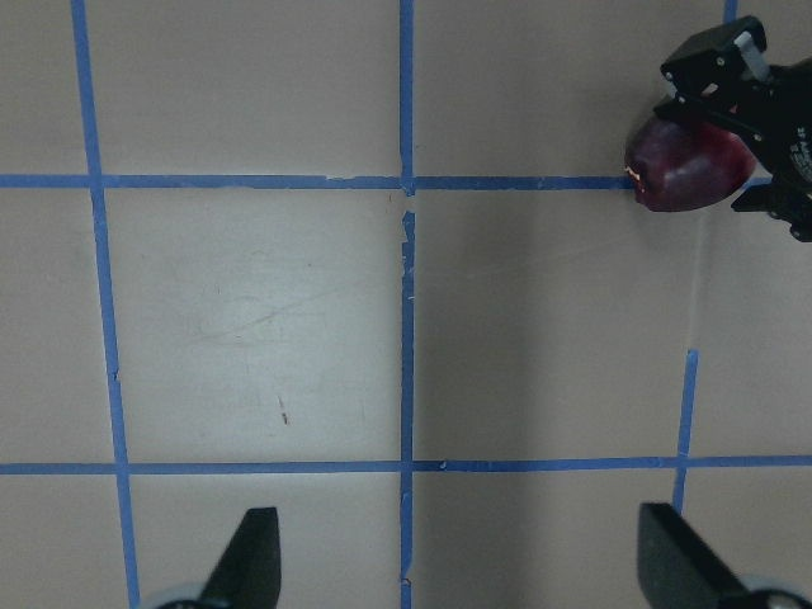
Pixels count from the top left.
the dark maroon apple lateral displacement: 179 mm right.
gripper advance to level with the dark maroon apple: 264 mm.
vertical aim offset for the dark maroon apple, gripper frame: 127 mm up.
